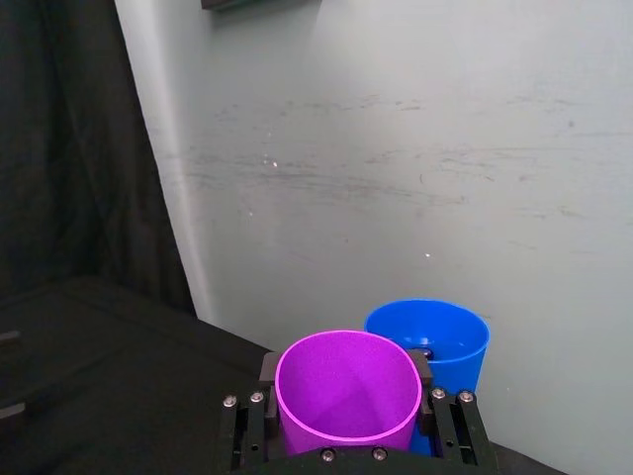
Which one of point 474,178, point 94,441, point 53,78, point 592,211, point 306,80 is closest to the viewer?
point 94,441

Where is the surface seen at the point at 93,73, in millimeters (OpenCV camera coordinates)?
(-446, -330, 773)

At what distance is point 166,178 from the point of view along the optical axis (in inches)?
38.41

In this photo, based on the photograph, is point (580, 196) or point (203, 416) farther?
point (580, 196)

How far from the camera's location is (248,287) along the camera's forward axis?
3.144 feet

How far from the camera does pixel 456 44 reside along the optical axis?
1.723ft

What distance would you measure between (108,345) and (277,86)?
1.686 feet

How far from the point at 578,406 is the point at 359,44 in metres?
0.646

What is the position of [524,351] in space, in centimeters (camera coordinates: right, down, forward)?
(32.6, 17.8, 60.3)

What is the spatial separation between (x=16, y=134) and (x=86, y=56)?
0.666ft

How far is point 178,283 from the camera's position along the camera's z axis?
96.6cm

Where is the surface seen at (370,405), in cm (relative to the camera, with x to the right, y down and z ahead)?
(2.3, 7.2, 16.6)

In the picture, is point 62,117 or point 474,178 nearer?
point 474,178

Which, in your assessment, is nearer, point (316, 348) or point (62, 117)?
point (316, 348)

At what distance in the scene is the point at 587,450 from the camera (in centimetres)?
59.7

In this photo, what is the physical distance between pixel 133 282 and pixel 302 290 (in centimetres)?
41.1

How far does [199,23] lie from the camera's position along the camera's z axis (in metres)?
0.779

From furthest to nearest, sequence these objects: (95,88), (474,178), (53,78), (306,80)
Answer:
(95,88) > (53,78) > (306,80) > (474,178)

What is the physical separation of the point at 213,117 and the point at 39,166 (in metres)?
0.344

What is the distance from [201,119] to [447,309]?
0.787 m

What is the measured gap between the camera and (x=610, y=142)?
1.515 ft

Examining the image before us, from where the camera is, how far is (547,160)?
0.506 m

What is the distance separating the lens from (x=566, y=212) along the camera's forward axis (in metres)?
0.510
